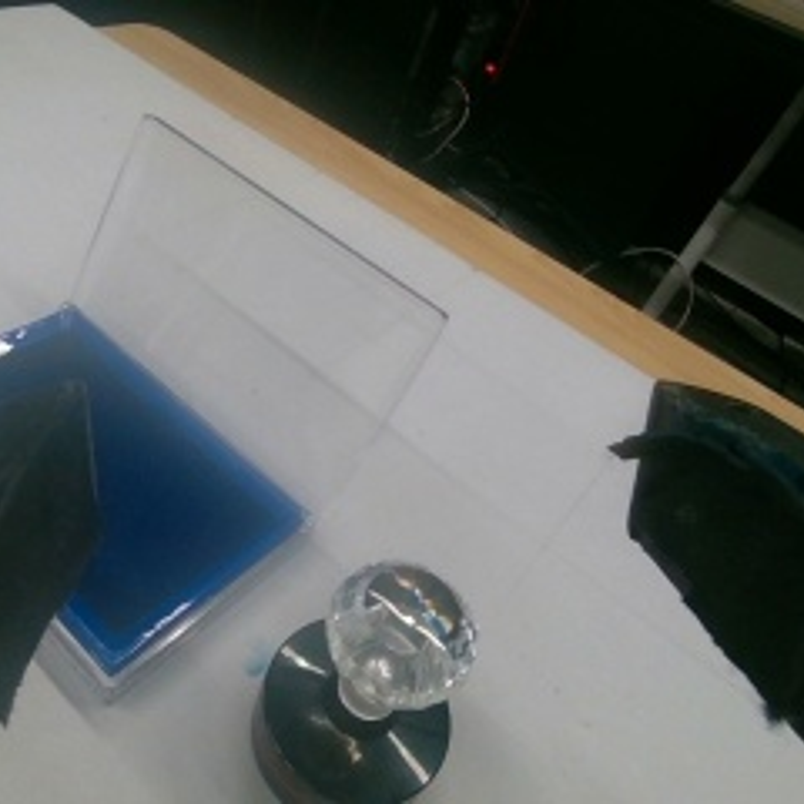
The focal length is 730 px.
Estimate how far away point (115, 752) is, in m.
0.197
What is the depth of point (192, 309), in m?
0.274
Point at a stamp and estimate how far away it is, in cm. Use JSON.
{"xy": [353, 718], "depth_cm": 18.6}
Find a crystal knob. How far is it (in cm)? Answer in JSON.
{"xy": [403, 624], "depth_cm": 16.1}
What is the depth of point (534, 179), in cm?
192.4
